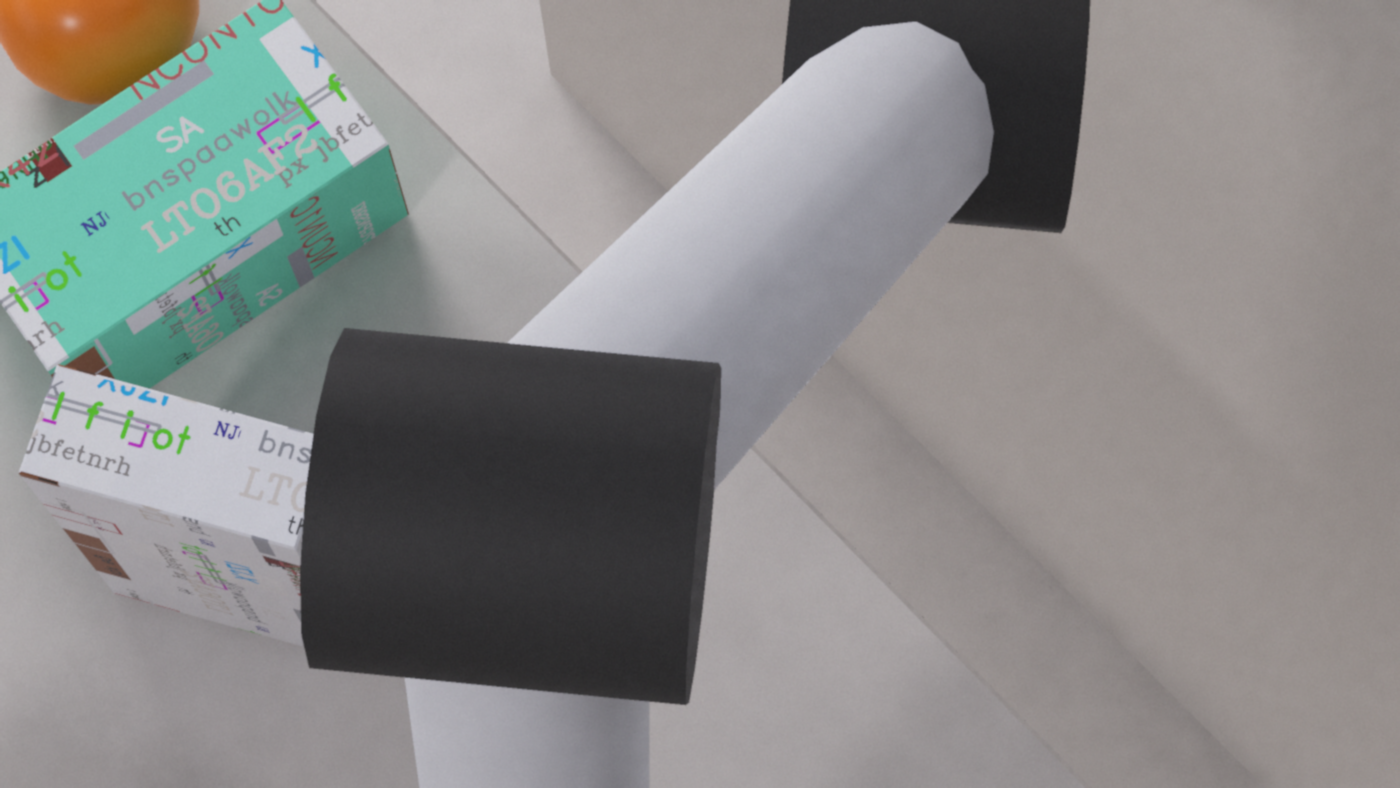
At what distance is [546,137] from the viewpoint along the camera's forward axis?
202.7 centimetres

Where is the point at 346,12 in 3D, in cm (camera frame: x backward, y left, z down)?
(-205.3, 21.9, -23.6)

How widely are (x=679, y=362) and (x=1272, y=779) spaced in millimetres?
1241

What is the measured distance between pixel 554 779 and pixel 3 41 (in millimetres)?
545

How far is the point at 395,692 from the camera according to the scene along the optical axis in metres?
1.181

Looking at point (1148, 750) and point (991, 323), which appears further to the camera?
point (1148, 750)

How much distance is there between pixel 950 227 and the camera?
161.3 cm

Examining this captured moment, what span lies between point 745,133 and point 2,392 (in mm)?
473

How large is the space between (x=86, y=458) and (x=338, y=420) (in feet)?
1.229

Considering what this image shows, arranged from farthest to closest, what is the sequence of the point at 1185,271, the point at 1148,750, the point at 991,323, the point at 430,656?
the point at 1148,750
the point at 991,323
the point at 1185,271
the point at 430,656

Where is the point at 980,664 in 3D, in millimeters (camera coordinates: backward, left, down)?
(-1928, -163, 157)

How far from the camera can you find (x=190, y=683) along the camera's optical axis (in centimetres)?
118.3

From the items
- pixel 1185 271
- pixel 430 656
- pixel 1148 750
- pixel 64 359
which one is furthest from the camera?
pixel 1148 750

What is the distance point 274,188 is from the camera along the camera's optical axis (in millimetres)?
1158

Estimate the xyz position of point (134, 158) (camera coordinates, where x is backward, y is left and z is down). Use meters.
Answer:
(-1.162, 0.198, -0.082)

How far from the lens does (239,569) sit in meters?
1.083

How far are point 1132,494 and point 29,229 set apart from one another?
2.337ft

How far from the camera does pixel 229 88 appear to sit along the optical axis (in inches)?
46.03

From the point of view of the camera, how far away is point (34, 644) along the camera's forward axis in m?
1.188

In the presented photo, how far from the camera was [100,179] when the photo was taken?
116.0 centimetres

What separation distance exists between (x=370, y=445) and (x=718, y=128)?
1.154 metres
